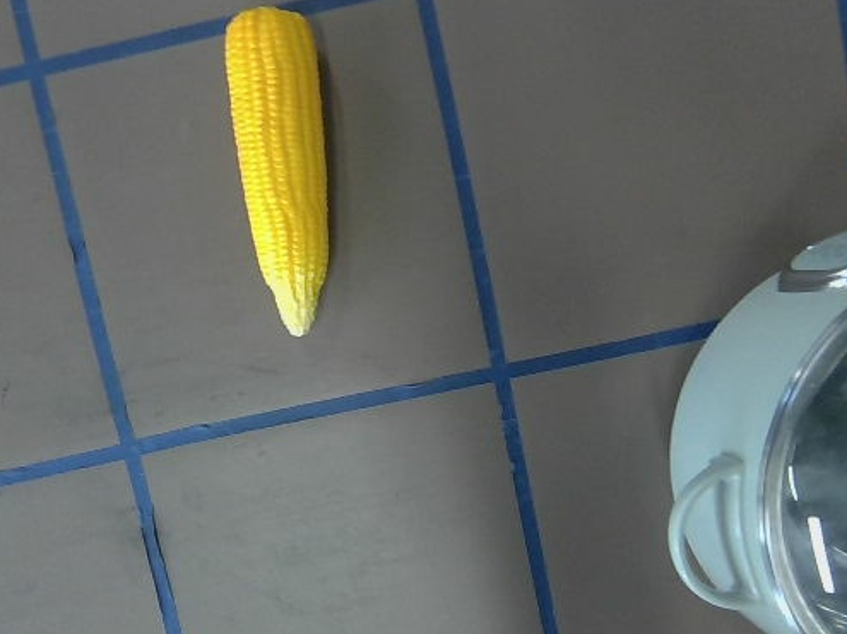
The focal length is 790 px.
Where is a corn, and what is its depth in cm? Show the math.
Pixel: (271, 41)
Edge pixels: (242, 175), (324, 167)
Apparent size = √((324 - 242)² + (175 - 167)²) = 82 px
Actual size ≈ 4.7 cm
Depth = focal length · actual size / apparent size = 790 · 4.7 / 82 = 45.3 cm
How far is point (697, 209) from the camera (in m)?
0.480
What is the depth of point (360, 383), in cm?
49.8
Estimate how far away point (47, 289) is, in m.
0.496
